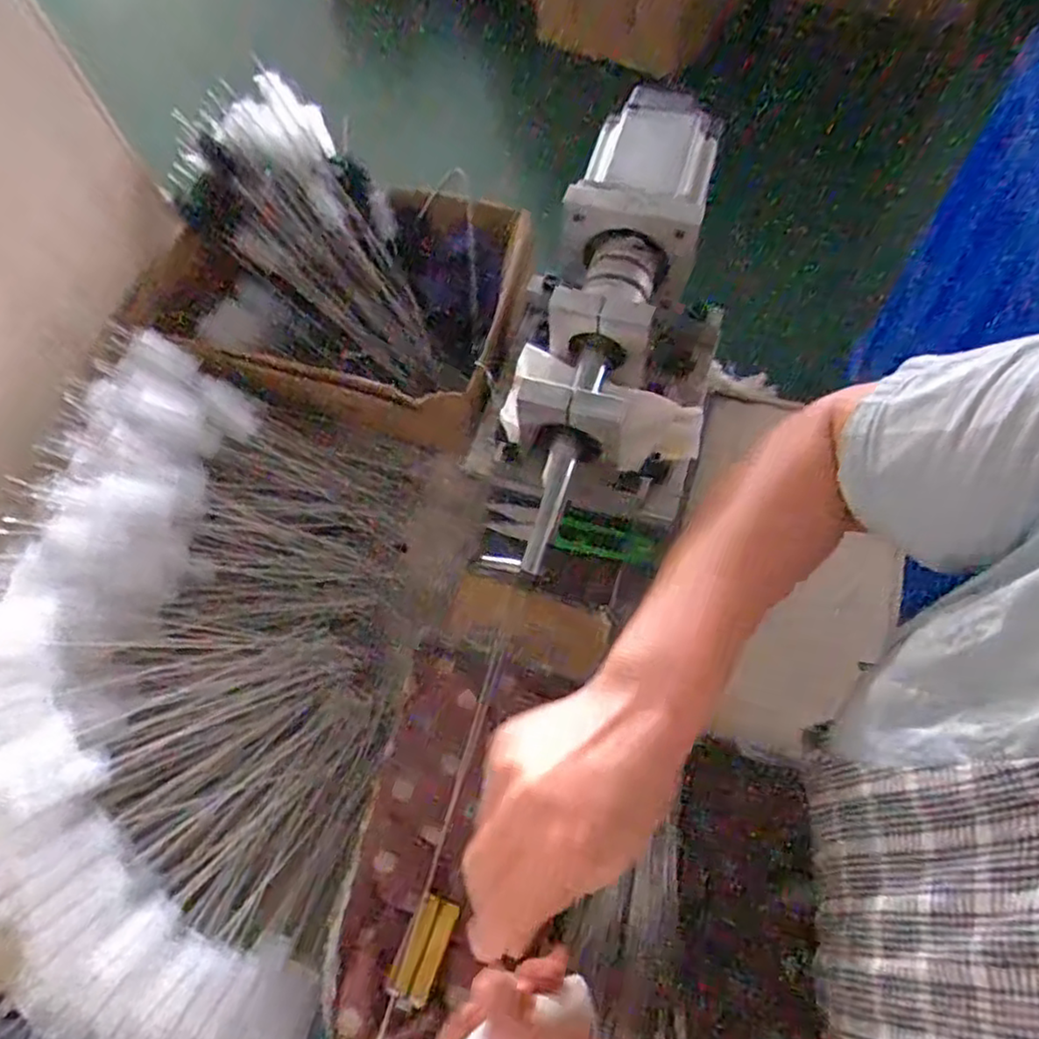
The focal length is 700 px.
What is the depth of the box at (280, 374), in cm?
55.6
